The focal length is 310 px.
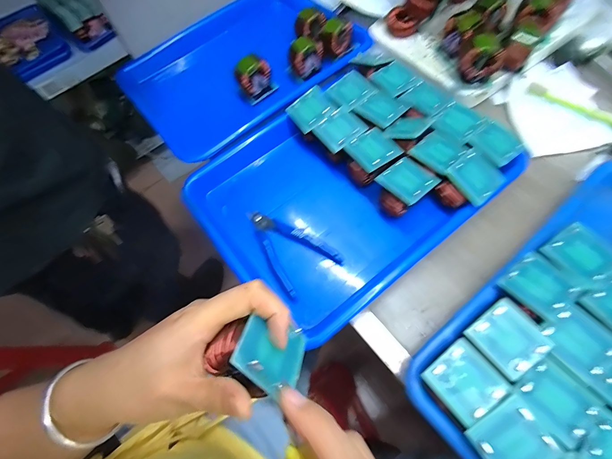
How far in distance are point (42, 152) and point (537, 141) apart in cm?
59.5

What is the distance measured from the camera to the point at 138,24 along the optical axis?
52.2 cm

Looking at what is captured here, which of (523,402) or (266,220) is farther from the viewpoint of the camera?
(266,220)

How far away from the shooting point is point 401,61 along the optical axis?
398mm

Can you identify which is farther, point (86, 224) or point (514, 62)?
point (86, 224)

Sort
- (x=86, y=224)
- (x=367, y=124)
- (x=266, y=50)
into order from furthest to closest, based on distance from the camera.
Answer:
1. (x=266, y=50)
2. (x=86, y=224)
3. (x=367, y=124)

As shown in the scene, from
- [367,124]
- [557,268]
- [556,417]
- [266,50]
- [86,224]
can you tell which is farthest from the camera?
[266,50]

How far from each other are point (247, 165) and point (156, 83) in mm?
265

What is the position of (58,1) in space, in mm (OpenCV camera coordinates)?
(-800, -736, 1015)

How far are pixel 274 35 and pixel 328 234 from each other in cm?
44.4

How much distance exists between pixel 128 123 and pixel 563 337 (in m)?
1.433

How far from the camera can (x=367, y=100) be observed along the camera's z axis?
1.240 ft

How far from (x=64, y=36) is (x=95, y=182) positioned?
959mm

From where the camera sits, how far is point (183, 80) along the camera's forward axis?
1.807ft

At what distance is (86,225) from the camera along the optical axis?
16.46 inches

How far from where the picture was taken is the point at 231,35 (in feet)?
1.818

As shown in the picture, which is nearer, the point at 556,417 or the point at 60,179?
the point at 556,417

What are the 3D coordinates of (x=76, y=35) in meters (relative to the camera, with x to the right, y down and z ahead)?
(-0.733, -0.619, 1.002)

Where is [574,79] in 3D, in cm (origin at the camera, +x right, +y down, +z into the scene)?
(35.2, -19.7, 41.3)

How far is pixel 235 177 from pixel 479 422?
13.65 inches

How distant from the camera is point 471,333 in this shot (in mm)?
255

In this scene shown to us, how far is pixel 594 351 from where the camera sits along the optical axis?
23.8 centimetres

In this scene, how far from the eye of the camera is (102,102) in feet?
4.143
